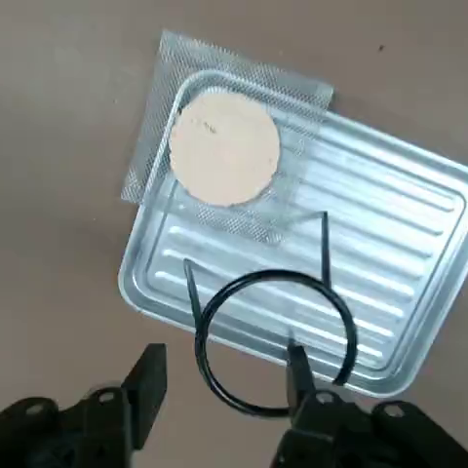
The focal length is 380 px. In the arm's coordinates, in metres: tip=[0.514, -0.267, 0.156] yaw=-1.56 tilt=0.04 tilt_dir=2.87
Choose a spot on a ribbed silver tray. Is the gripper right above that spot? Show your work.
Ribbed silver tray: at (413, 214)
Where the gripper would land: (242, 270)
Offset right in the image ≈ 0.136 m
Offset up in the image ≈ 0.046 m
Image right, in the arm's axes = (cos(yaw), sin(yaw)) = (cos(-1.56), sin(-1.56)) = (0.011, -1.000)
Image up, in the arm's axes = (-sin(yaw), cos(yaw)) = (1.000, 0.011)
Move = offset right · image right + offset up · image up = 0.136 · (0.011, -1.000) + 0.046 · (1.000, 0.011) = (0.047, -0.135) m
Target = tip + move = (0.514, -0.267) + (0.047, -0.135) = (0.561, -0.402) m
Length of the move = √(0.047² + (-0.135)²) = 0.143 m
Lined up (within 0.02 m)? 0.143 ≥ 0.02, so no
